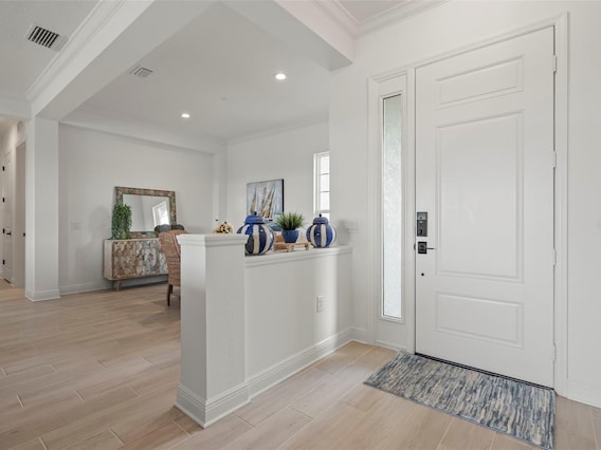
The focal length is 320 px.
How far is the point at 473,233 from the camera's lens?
2.47 meters

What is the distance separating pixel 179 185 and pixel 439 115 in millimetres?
5480

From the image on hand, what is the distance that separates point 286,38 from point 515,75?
176 centimetres

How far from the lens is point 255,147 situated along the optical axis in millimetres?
6785

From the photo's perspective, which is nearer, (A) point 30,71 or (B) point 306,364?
(B) point 306,364

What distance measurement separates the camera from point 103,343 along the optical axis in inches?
118

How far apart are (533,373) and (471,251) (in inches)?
35.3

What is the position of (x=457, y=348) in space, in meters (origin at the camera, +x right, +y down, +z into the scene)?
(1.23, 0.96, 2.53)

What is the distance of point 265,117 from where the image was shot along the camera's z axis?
5680 mm

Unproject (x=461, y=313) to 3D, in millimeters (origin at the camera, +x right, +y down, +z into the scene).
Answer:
(1248, 683, 2513)

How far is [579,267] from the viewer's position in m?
2.06

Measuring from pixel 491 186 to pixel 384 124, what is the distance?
1.05 m

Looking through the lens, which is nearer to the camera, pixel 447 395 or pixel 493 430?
pixel 493 430

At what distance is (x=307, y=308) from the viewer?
2577 millimetres

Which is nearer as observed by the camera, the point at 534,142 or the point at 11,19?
the point at 534,142

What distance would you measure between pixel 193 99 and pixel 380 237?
3.59 meters

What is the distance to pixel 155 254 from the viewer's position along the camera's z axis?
5712 millimetres

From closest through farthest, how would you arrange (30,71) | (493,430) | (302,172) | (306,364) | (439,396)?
(493,430)
(439,396)
(306,364)
(30,71)
(302,172)

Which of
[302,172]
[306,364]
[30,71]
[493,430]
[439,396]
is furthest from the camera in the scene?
[302,172]

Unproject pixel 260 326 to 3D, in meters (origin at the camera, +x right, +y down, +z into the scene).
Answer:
(-0.27, 0.69, 2.17)

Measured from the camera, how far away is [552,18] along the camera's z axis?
2.15 meters

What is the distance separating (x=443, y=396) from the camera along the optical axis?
2079mm

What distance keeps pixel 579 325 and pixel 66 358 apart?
12.4 feet
